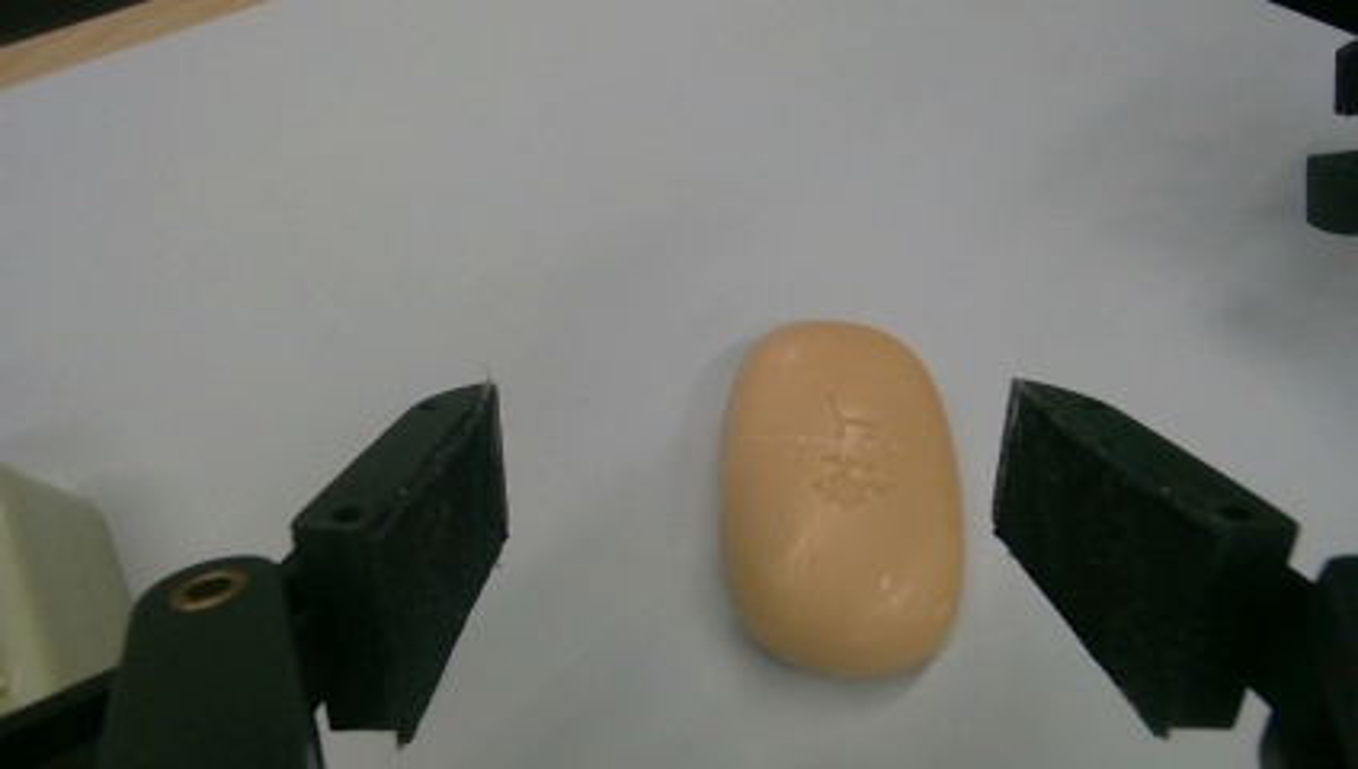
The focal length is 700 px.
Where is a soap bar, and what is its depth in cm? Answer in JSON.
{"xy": [840, 495], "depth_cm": 15.6}
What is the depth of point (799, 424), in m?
0.17
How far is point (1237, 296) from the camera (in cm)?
22.1
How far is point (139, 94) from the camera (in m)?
0.27
